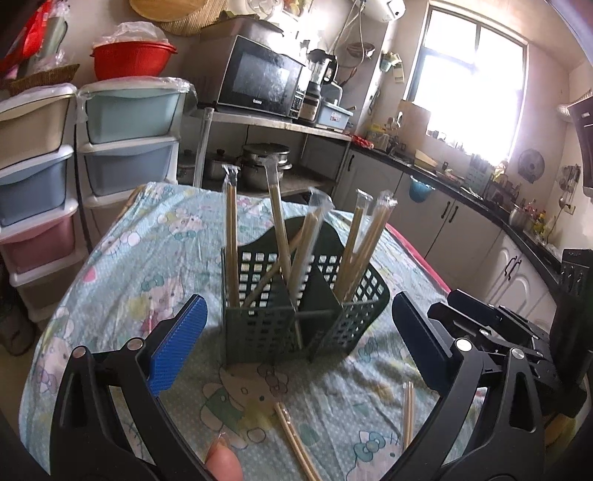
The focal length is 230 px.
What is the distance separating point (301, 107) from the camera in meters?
0.980

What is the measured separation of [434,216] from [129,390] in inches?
63.64

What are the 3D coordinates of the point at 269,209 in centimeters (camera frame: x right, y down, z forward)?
(-6.9, -6.9, 59.0)

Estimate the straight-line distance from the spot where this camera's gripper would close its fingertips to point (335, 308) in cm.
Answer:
10.2

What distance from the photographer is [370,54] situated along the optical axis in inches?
52.45

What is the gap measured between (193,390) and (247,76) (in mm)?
846

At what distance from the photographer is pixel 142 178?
1.855ft

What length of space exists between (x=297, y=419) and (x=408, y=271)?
1.436 feet

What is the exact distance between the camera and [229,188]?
8.36 inches

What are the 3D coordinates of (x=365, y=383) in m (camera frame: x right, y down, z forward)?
(0.089, 0.190, 0.239)

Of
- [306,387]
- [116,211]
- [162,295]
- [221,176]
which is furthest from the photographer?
[221,176]

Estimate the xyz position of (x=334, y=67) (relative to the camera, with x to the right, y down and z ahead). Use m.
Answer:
(0.204, -0.891, 0.951)

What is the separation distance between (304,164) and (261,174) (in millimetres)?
843

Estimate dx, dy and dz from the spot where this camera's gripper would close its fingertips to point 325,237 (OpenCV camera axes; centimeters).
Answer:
(3.4, -3.3, 12.4)

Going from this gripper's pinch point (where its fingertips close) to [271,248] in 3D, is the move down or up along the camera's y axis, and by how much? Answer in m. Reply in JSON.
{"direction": "up", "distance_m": 0.021}

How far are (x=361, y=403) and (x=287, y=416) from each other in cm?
9.4

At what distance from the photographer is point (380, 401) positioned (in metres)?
0.219

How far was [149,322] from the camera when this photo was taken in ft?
0.760

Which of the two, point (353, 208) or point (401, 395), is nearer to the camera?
point (401, 395)

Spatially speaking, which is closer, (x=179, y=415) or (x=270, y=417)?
(x=179, y=415)

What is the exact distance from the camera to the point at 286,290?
214 mm

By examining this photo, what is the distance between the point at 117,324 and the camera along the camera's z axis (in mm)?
208

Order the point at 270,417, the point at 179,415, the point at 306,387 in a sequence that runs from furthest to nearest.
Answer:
the point at 306,387
the point at 270,417
the point at 179,415

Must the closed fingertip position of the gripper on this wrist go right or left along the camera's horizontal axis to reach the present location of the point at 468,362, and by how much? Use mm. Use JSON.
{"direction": "right", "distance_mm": 58}

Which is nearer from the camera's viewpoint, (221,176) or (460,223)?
(221,176)

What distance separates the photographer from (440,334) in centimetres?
6.8

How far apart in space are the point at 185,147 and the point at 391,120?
1.445 m
